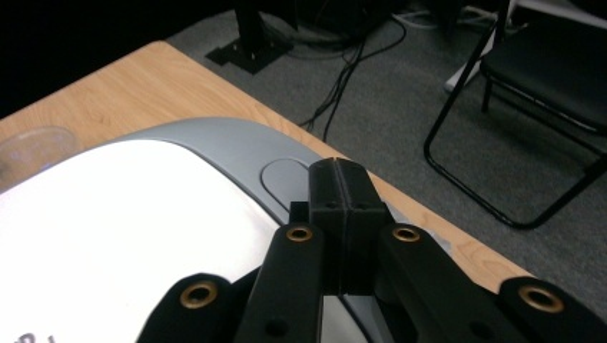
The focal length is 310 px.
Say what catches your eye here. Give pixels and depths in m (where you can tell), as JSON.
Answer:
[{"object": "bin lid", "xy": [129, 215]}, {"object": "oval push-button", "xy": [287, 180], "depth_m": 0.120}]

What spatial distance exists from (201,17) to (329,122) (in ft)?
2.85

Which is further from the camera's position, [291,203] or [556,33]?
[556,33]

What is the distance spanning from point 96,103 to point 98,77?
7.9 cm

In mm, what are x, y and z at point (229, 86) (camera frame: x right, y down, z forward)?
(-131, -152, 555)

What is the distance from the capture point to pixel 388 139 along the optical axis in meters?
1.26

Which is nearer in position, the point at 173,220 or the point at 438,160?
the point at 173,220

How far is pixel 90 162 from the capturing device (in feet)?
0.42

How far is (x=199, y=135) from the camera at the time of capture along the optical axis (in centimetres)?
14.0

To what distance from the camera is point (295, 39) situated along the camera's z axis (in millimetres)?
1678

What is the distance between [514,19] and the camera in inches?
58.01

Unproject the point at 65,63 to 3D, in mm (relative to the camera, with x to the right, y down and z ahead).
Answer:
(-872, -395, 1132)

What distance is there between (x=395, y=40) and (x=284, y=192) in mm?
1776

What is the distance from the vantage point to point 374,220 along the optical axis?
78 mm

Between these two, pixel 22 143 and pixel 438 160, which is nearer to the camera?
pixel 22 143

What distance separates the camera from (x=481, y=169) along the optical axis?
3.771 ft

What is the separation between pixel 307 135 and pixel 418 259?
422 millimetres

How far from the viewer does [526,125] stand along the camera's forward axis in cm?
126.0
